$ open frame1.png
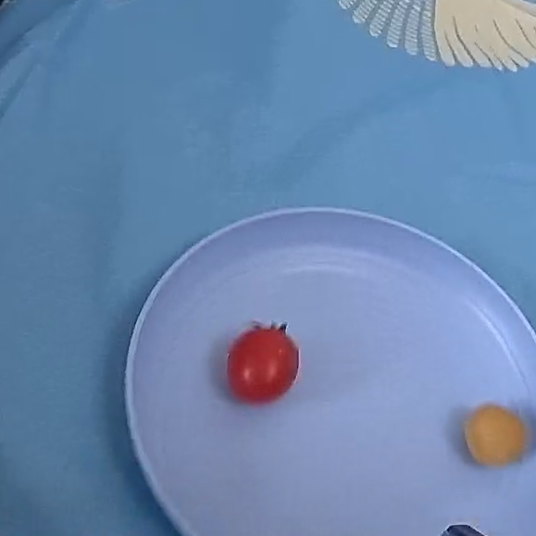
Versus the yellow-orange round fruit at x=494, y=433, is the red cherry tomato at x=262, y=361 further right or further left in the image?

left

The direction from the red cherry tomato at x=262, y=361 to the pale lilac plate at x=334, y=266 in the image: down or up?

up

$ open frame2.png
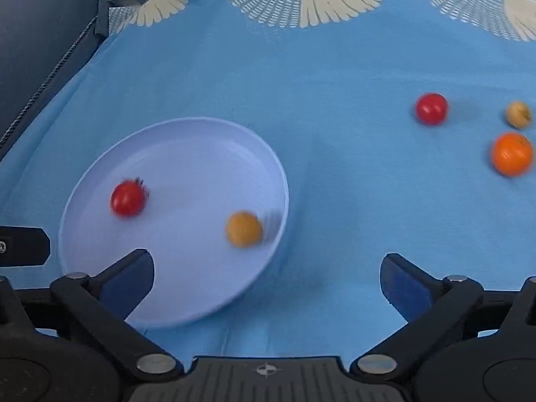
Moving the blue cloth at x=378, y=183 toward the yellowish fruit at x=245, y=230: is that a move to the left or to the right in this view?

left

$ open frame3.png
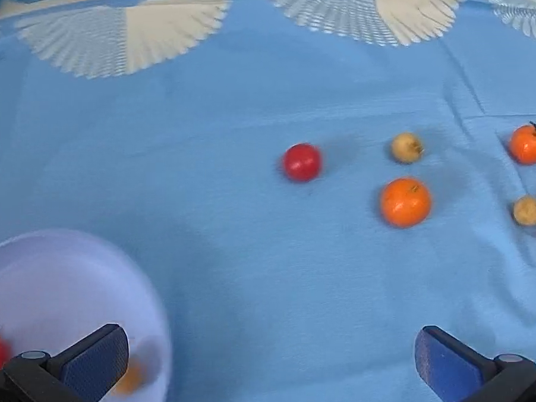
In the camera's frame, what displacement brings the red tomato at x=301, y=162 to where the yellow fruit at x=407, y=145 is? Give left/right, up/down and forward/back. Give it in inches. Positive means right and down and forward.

(3.5, -0.7, 0.5)

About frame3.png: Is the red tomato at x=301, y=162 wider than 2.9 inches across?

no

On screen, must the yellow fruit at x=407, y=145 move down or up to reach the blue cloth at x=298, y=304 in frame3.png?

down

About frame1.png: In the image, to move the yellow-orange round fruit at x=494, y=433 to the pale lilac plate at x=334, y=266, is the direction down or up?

up

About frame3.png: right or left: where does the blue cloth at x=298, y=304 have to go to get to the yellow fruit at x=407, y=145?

right

